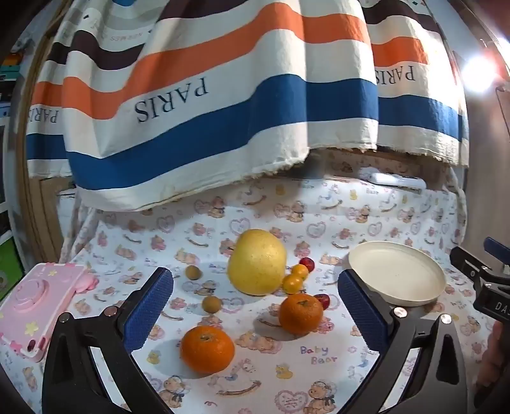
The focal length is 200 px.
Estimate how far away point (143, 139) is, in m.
0.256
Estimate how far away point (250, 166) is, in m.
0.235
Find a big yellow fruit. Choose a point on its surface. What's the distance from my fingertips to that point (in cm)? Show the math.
Where the fingertips would meet: pixel (253, 263), depth ~ 13.1 cm
Big yellow fruit: pixel (255, 269), depth ~ 22.2 cm
Forward = object depth - fingertip depth = 22.2 - 13.1 = 9.1 cm
Right of the fingertips ~ 0.3 cm
Down from the fingertips ~ 3.2 cm
Straight-line distance = sqrt(forward**2 + right**2 + down**2) = sqrt(9.1**2 + 0.3**2 + 3.2**2) = 9.7 cm
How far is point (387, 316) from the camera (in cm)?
5.6
